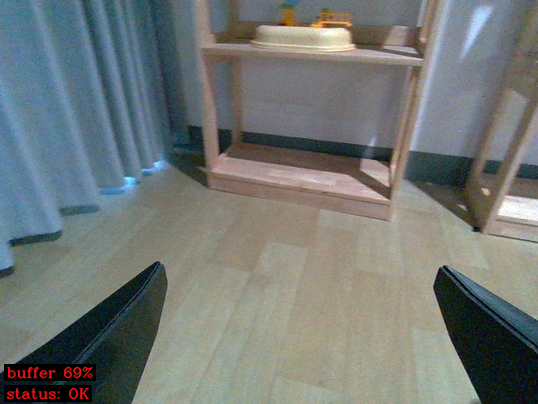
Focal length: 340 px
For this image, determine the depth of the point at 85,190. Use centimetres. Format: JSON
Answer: {"answer_cm": 100.3}
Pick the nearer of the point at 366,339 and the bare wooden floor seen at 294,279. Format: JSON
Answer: {"answer": "point at 366,339"}
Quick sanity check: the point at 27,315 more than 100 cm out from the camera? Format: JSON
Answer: {"answer": false}
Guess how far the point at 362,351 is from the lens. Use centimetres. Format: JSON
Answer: {"answer_cm": 65.5}
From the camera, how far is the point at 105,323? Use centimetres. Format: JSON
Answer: {"answer_cm": 7.1}
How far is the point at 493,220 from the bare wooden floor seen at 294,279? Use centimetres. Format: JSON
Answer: {"answer_cm": 62.4}
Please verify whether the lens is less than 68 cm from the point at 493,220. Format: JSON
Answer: {"answer": false}
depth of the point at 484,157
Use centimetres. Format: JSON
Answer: {"answer_cm": 112.1}
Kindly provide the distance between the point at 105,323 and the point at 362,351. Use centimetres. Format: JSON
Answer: {"answer_cm": 67.5}
